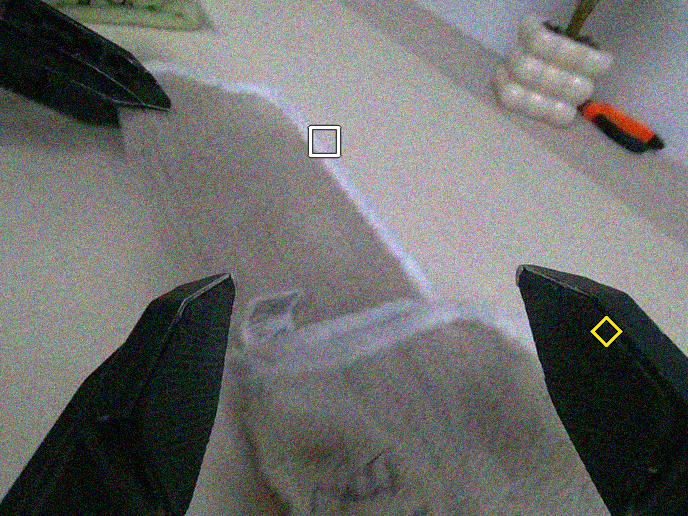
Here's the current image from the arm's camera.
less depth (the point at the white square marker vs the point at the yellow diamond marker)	The point at the yellow diamond marker
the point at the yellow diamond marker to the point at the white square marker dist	20.7 cm
